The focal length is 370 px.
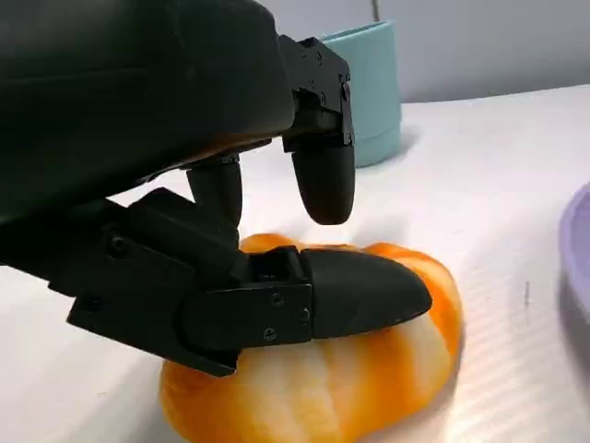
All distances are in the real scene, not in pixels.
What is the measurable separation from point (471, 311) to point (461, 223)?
0.064m

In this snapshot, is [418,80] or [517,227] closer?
[517,227]

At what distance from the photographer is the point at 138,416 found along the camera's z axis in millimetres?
137

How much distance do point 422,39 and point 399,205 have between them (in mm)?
243

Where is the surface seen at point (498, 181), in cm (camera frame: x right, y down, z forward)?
(11.8, -2.5, 21.5)

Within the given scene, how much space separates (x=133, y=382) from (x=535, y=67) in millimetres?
412

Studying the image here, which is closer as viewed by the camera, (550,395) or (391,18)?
(550,395)

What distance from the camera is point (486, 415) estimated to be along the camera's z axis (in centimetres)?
10.5

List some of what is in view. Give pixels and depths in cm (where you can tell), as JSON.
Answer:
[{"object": "mug", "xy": [373, 92], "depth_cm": 25.4}, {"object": "bread", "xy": [313, 389]}]

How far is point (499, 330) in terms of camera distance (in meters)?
0.129

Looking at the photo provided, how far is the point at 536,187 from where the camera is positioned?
0.199 m

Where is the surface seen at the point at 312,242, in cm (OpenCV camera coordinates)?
(0.8, 1.1, 21.5)

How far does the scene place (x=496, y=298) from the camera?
0.141 m

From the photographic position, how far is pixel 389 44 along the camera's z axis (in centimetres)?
24.5

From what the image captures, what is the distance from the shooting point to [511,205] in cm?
19.2

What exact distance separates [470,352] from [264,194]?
0.205 meters

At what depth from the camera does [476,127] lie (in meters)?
0.296

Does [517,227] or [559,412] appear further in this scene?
[517,227]
